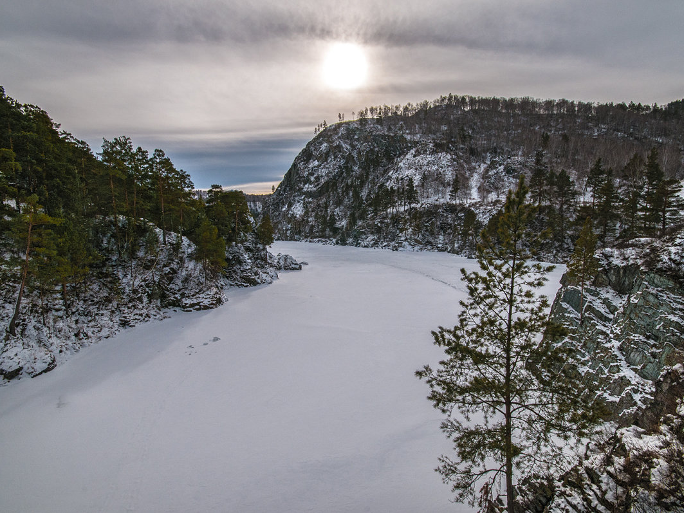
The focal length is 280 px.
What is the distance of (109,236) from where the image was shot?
30163mm

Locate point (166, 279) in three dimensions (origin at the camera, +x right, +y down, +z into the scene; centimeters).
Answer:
(-1824, 243, 3060)

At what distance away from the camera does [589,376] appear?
1582cm

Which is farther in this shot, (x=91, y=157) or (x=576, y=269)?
(x=91, y=157)

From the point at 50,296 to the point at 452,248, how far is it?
246 ft

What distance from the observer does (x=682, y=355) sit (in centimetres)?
1217

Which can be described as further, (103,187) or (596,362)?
(103,187)

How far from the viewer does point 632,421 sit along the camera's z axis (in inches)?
479

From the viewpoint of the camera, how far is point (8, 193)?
22815mm

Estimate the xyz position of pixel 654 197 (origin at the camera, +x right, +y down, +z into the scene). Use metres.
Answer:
(41.88, -7.89, 35.60)

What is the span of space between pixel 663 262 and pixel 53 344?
3958 centimetres

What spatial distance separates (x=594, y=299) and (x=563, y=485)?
1683 centimetres

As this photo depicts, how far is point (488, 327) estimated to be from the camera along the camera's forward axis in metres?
8.78

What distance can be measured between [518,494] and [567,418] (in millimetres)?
2867

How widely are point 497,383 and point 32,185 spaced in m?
39.1

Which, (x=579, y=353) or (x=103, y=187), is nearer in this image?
(x=579, y=353)

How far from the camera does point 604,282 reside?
1959cm

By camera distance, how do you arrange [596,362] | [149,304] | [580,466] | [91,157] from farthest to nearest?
[91,157] → [149,304] → [596,362] → [580,466]

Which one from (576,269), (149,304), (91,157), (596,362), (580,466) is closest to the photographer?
(580,466)

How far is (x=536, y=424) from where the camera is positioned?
999 centimetres

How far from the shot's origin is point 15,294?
68.2 ft

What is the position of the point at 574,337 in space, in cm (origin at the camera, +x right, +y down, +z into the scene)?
(1590, 550, 1838)

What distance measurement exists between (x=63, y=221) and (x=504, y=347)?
95.4ft
